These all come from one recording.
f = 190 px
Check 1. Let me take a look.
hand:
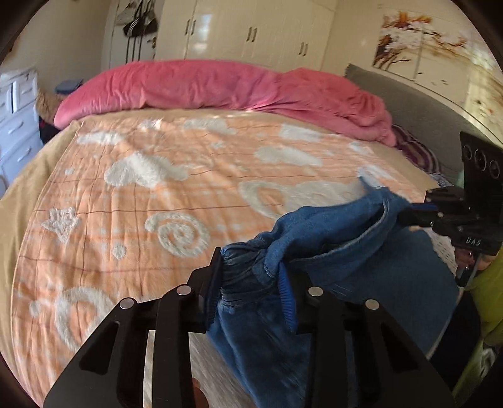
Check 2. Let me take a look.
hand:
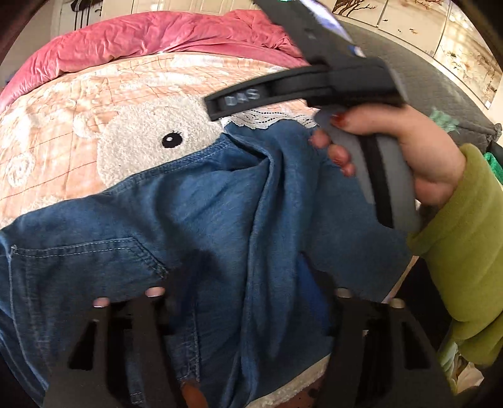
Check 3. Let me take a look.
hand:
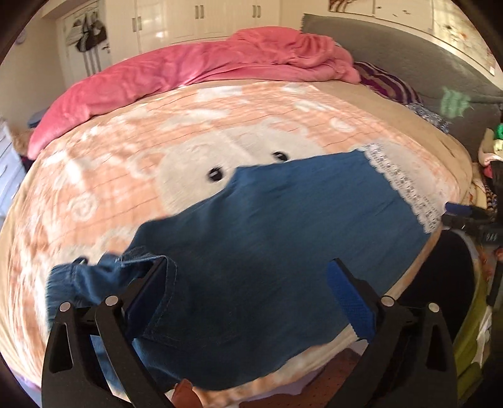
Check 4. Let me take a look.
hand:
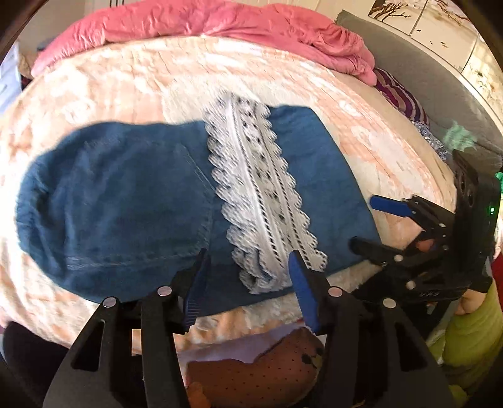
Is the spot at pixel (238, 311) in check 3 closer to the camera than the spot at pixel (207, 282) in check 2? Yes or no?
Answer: no
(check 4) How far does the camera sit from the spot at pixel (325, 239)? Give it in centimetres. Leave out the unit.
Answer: 16.7
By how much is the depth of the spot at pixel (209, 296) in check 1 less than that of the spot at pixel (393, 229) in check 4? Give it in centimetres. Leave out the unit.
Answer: 15.3
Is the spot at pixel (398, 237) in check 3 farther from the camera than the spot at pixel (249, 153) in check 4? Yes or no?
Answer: yes
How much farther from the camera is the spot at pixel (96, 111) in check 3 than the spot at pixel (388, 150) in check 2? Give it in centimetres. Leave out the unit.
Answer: 40.3
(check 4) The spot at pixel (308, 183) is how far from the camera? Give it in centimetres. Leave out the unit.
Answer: 19.5
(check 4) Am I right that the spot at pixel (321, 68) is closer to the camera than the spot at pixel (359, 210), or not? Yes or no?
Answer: no
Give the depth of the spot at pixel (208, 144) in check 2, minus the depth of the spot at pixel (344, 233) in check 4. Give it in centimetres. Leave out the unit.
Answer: 3.4
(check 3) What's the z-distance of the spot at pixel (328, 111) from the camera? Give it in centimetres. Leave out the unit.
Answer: 45.9
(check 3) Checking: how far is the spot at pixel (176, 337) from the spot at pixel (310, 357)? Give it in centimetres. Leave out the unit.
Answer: 13.0
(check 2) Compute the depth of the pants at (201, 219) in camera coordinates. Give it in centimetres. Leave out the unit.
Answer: 12.9
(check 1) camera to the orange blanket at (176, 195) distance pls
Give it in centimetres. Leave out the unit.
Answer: 24.6
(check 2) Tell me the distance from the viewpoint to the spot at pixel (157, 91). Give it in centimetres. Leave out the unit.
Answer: 26.9
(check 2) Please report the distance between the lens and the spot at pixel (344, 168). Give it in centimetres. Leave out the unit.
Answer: 13.7
